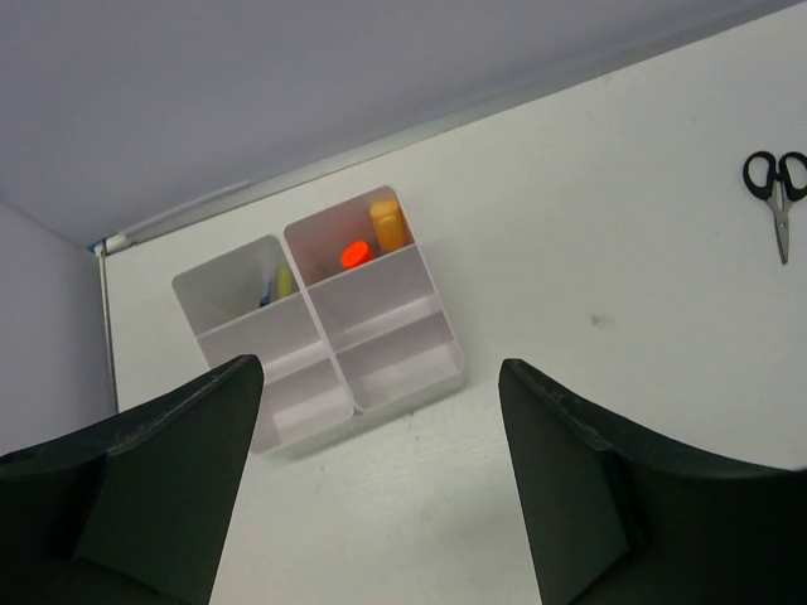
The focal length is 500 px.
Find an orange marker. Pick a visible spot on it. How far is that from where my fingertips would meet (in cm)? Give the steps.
Where the fingertips would meet: at (380, 367), depth: about 14.9 cm
Orange marker: at (357, 253), depth: about 42.0 cm
Forward = object depth - fingertip depth = 42.0 - 14.9 = 27.1 cm
Right of the fingertips: about -2.9 cm
Down from the fingertips: about -6.5 cm
Straight-line distance = sqrt(forward^2 + right^2 + down^2) = sqrt(27.1^2 + (-2.9)^2 + (-6.5)^2) = 28.0 cm
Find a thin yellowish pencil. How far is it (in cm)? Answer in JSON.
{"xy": [285, 280], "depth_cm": 41.0}
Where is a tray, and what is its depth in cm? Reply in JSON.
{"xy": [441, 364], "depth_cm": 46.2}
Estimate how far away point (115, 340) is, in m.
0.535
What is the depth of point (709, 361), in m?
0.425
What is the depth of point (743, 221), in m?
0.460
